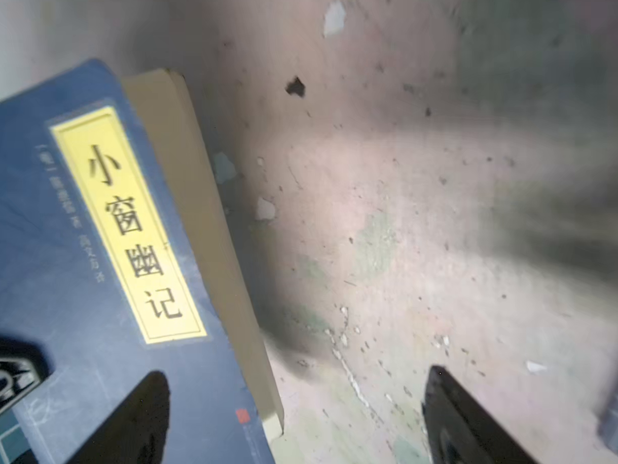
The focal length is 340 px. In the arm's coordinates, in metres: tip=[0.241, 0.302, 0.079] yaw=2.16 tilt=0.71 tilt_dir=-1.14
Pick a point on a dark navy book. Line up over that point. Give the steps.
Dark navy book: pixel (37, 190)
Where the gripper would land: (394, 269)
Offset right in the picture ~ -0.108 m
Offset up in the picture ~ 0.033 m
Picture right, in the arm's axes = (cos(yaw), sin(yaw)) = (cos(2.16), sin(2.16)) = (-0.556, 0.831)
Picture up, in the arm's axes = (-sin(yaw), cos(yaw)) = (-0.831, -0.556)
Move = offset right * picture right + offset up * picture up = -0.108 * (-0.556, 0.831) + 0.033 * (-0.831, -0.556) = (0.033, -0.108) m
Goal = tip + move = (0.241, 0.302) + (0.033, -0.108) = (0.274, 0.194) m
Distance to move = sqrt(0.033**2 + (-0.108)**2) = 0.113 m
Already lined up (within 0.02 m)? 0.113 >= 0.02, so no
